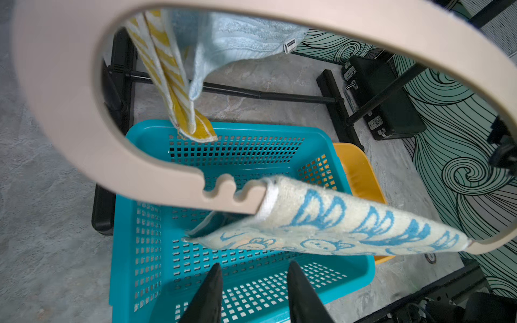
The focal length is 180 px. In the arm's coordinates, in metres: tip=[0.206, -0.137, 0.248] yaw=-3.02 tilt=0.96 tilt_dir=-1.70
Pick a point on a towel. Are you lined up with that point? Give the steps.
Towel: pixel (309, 219)
Spot straight below the gripper: (206, 260)
Gap right in the image ≈ 0.030 m
Gap up in the image ≈ 0.024 m
Image right, in the arm's axes = (cos(yaw), sin(yaw)) = (cos(-3.02), sin(-3.02)) = (-0.993, -0.121)
Image up, in the arm's axes = (-sin(yaw), cos(yaw)) = (0.121, -0.993)
Move = gap right · image right + gap up · image up = 0.030 · (-0.993, -0.121) + 0.024 · (0.121, -0.993) = (-0.027, -0.027) m
Goal = tip + move = (0.206, -0.137) + (-0.027, -0.027) = (0.179, -0.164) m
Length of the move = √((-0.027)² + (-0.027)²) = 0.038 m
Lined up (within 0.02 m)? 0.038 ≥ 0.02, so no
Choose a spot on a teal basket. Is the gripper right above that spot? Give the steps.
Teal basket: pixel (160, 267)
Spot straight below the gripper: (206, 260)
Gap right in the image ≈ -0.068 m
Gap up in the image ≈ -0.008 m
Image right, in the arm's axes = (cos(yaw), sin(yaw)) = (cos(-3.02), sin(-3.02)) = (-0.993, -0.121)
Image up, in the arm's axes = (-sin(yaw), cos(yaw)) = (0.121, -0.993)
Move = gap right · image right + gap up · image up = -0.068 · (-0.993, -0.121) + (-0.008) · (0.121, -0.993) = (0.067, 0.016) m
Goal = tip + move = (0.206, -0.137) + (0.067, 0.016) = (0.273, -0.121) m
Length of the move = √(0.067² + 0.016²) = 0.069 m
Lined up (within 0.02 m)? 0.069 ≥ 0.02, so no
